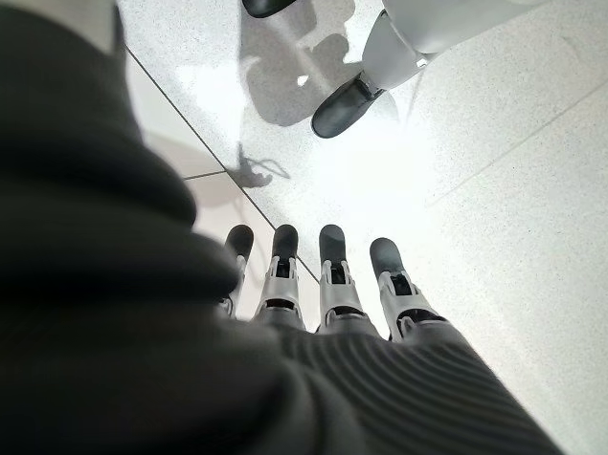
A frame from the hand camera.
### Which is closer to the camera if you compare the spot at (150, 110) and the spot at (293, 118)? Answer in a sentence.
Between the spot at (150, 110) and the spot at (293, 118), the one that comes first in depth is the spot at (150, 110).

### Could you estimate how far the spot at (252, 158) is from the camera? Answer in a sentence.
The z-distance from the camera to the spot at (252, 158) is 515 mm.

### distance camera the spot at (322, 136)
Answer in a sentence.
In this image, the depth of the spot at (322, 136) is roughly 501 mm.

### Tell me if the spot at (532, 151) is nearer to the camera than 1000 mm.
Yep.

